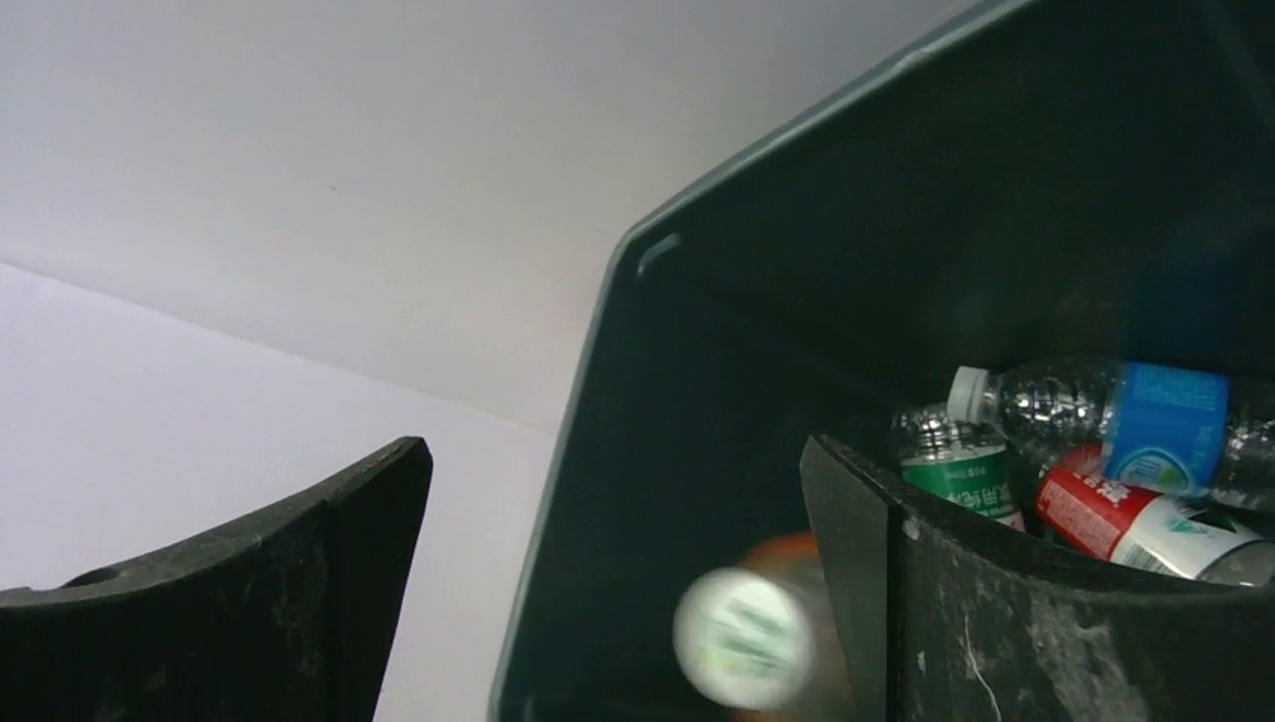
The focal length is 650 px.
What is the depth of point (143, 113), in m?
0.45
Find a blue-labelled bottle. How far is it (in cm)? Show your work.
Pixel: (1179, 421)
Opposite edges: (1108, 478), (1124, 361)
Apparent size = √((1124 − 1108)² + (478 − 361)²) = 118 px
Actual size ≈ 5.8 cm
Depth = focal length × actual size / apparent size = 650 × 5.8 / 118 = 31.9 cm
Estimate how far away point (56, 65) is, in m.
0.41
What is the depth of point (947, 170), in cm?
24.7
